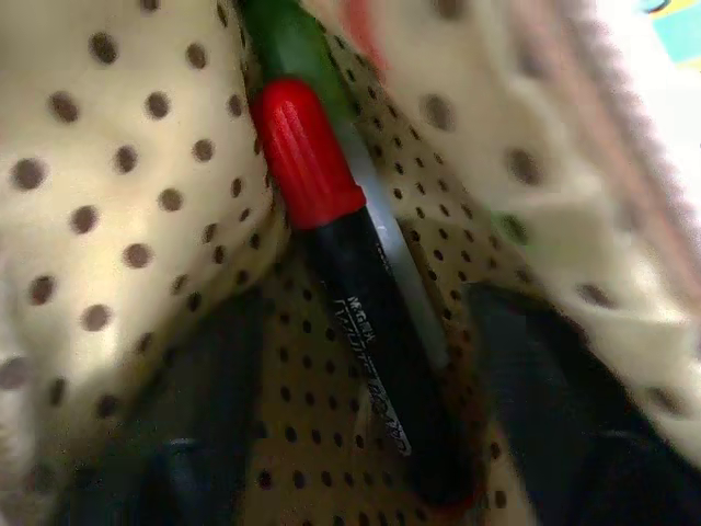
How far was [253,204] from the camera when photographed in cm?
9.7

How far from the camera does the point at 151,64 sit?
0.067 metres

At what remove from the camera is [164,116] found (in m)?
0.069

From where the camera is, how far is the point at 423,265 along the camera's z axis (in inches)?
5.44

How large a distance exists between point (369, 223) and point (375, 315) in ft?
0.080

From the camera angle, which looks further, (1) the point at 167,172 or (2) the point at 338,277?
(2) the point at 338,277

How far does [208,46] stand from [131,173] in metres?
0.026

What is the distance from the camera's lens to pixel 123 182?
0.066 metres

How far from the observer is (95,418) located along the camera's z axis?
6.7 cm

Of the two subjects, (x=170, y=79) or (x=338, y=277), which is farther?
(x=338, y=277)

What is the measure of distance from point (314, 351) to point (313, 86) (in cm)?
7.3

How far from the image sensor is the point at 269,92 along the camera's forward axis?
0.098 m

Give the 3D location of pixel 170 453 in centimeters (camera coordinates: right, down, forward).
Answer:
(-2.4, 2.6, 5.9)

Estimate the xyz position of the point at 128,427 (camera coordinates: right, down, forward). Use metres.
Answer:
(-0.031, 0.024, 0.061)

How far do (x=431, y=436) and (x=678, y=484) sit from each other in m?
0.075

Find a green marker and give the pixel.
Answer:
(287, 45)

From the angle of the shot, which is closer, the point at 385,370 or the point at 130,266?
the point at 130,266

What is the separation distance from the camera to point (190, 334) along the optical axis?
8.0 cm
